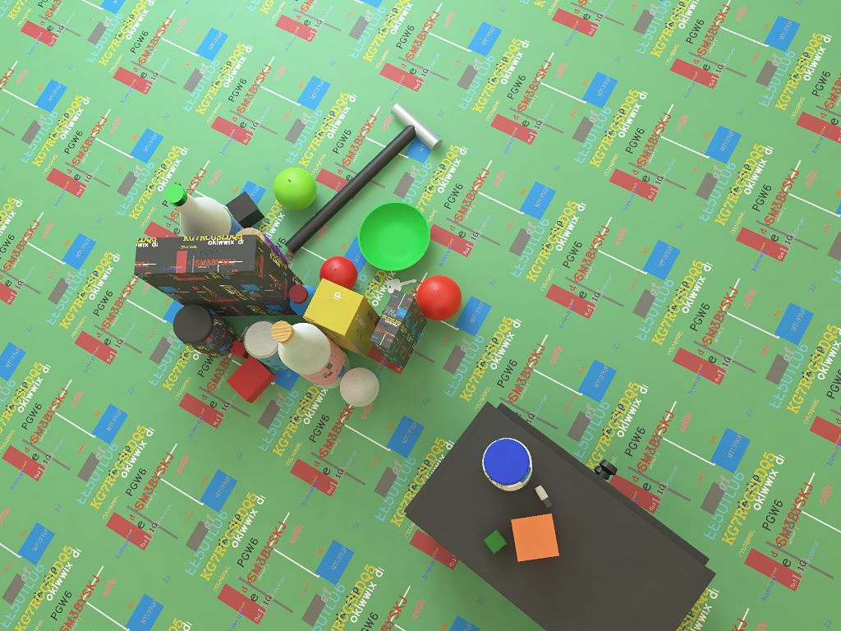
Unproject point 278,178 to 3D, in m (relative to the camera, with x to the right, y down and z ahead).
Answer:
(-0.255, -0.245, 1.596)

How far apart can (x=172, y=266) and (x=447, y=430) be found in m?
0.527

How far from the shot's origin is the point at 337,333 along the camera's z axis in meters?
1.386

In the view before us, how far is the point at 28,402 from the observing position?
1625 mm

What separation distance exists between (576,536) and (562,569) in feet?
0.154

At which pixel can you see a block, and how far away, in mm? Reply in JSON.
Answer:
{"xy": [245, 210], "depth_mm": 1609}

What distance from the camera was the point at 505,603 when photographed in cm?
143.9

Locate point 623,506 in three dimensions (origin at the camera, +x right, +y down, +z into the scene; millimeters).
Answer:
(273, 256, 1195)

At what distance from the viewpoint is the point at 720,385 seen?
1475 millimetres

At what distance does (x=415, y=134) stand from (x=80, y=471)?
2.794 feet

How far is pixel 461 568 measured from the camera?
4.792 ft

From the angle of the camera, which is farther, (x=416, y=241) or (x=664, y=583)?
(x=416, y=241)

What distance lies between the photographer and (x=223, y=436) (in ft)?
5.128

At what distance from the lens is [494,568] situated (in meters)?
1.198

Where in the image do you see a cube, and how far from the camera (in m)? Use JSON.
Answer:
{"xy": [535, 537], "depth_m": 1.149}

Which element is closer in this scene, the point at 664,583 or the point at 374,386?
the point at 664,583

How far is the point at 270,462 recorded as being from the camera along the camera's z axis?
1542 mm

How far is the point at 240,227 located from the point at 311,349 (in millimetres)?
316

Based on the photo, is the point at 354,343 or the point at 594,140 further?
the point at 594,140
